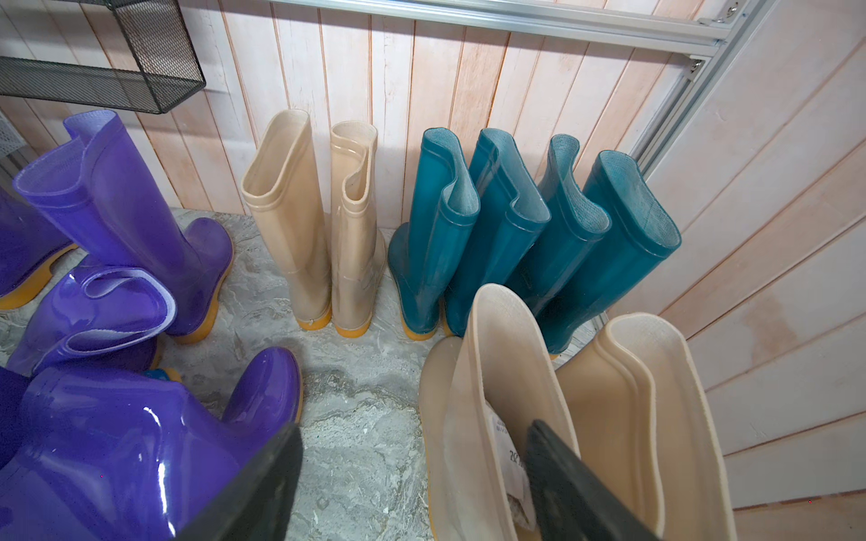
**Please determine the vector pointing from the gripper's fingertips to the beige shaft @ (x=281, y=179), with components in centimeters along the camera axes (x right, y down, z forward).**
(-13.2, -13.1, 20.2)

